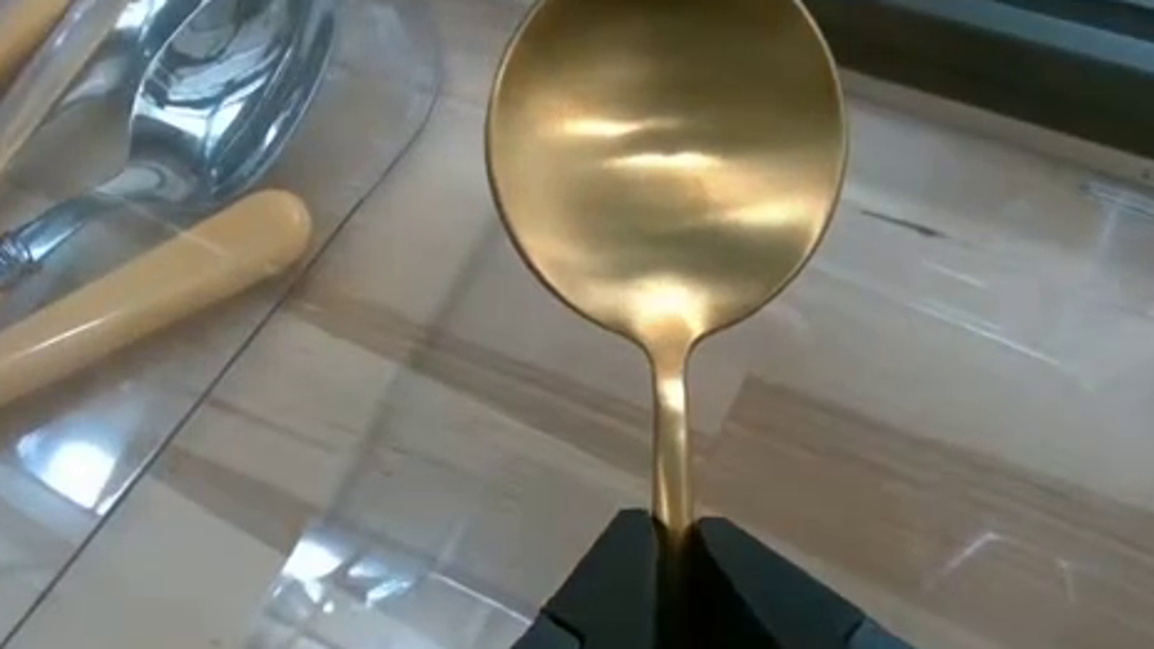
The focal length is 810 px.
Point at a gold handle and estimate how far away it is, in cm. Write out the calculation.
Position in the image: (244, 242)
Endpoints: (79, 292), (109, 352)
Size in the image = sqrt((109 - 79)^2 + (352 - 292)^2) = 67 px
Physical size: about 1.5 cm
Distance from the camera = focal length * physical size / size in the image = 810 * 1.5 / 67 = 18.1 cm
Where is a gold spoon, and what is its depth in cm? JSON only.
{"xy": [665, 123], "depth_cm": 11.4}
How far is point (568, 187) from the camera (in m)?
0.113
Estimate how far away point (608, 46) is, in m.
0.111
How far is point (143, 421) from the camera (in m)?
0.171
